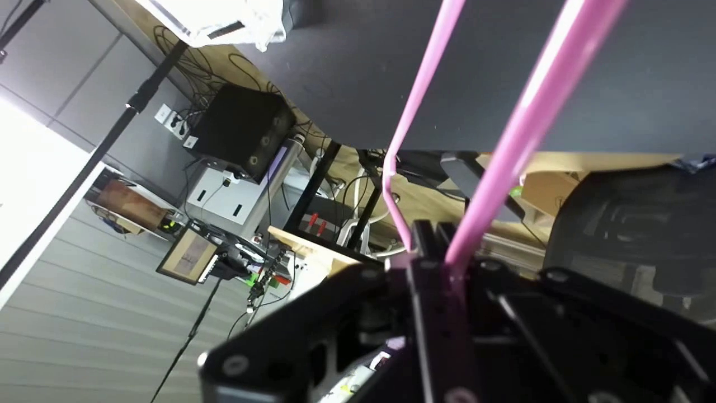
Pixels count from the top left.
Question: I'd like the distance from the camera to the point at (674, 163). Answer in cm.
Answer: Roughly 82.8 cm from the viewpoint.

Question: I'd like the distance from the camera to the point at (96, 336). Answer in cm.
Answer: Roughly 331.5 cm from the viewpoint.

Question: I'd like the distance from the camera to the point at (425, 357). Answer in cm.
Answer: Roughly 8.0 cm from the viewpoint.

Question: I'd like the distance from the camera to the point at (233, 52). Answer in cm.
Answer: Roughly 224.9 cm from the viewpoint.

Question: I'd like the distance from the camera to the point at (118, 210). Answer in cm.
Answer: Roughly 278.5 cm from the viewpoint.

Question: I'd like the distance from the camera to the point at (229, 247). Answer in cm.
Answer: Roughly 388.1 cm from the viewpoint.

